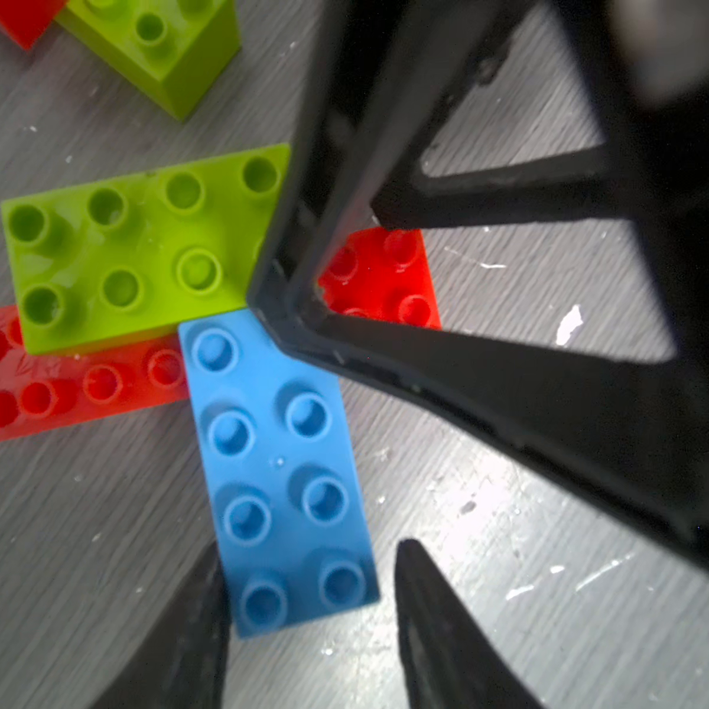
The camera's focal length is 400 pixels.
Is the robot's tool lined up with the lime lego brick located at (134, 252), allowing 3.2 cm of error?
No.

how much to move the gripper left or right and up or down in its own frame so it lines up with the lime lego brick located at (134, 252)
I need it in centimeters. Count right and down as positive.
-3.6, -6.6

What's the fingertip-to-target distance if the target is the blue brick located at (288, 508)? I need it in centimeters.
2.4

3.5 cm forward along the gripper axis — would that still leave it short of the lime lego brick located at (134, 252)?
No.

